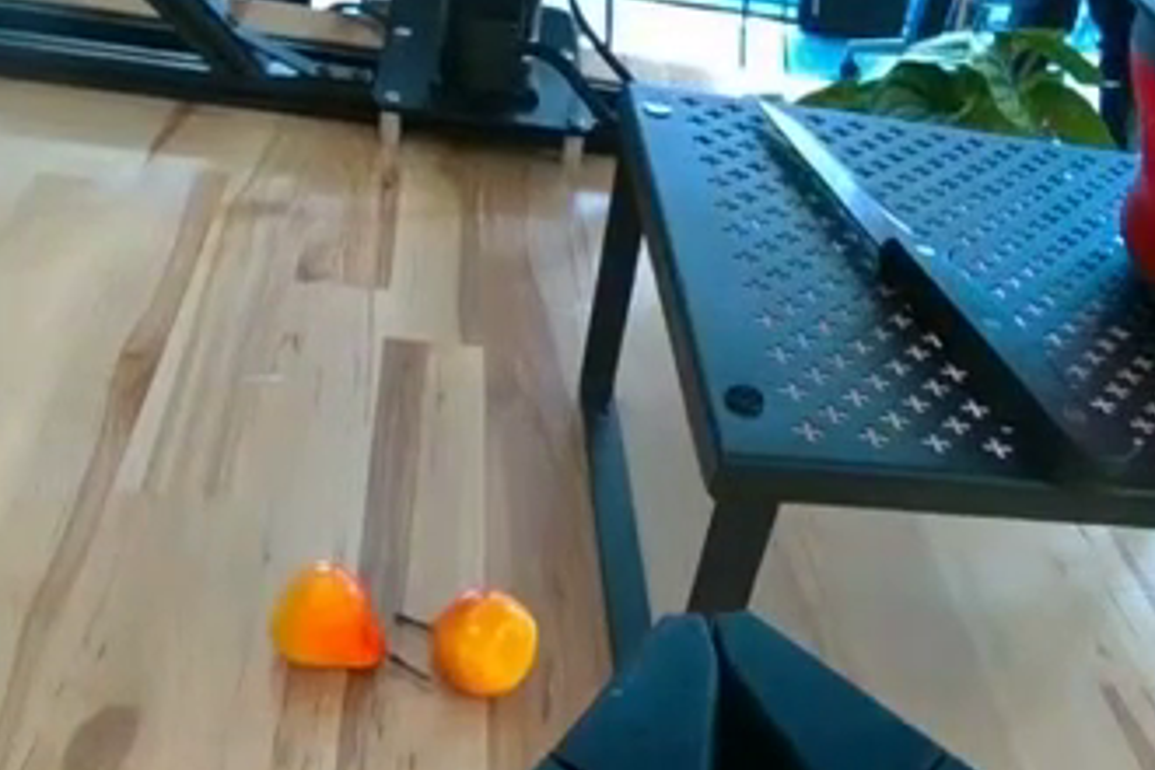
[INFO] the small orange fruit @ (327,628) z-depth: 34.2 centimetres
[INFO] breadth of the small orange fruit @ (327,628): 3.0 centimetres
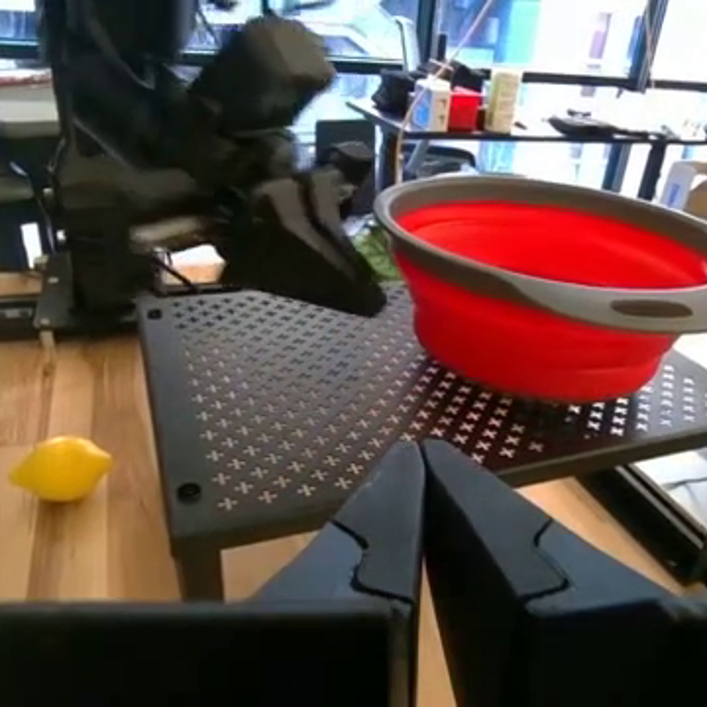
[INFO] the yellow lemon z-depth: 42.1 centimetres
[INFO] breadth of the yellow lemon: 4.6 centimetres
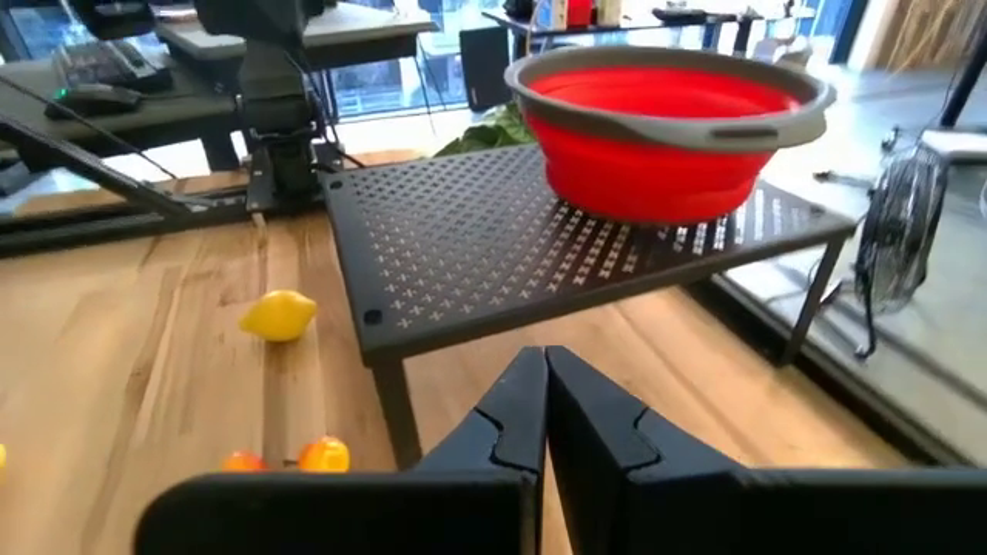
[INFO] the yellow lemon @ (279,315) z-depth: 42.2 centimetres
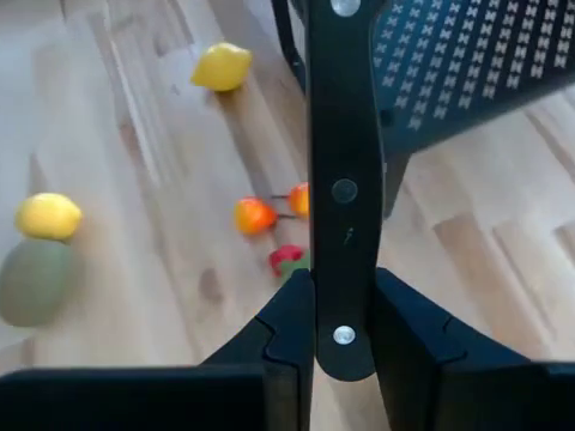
[INFO] the yellow lemon @ (222,67) z-depth: 37.2 centimetres
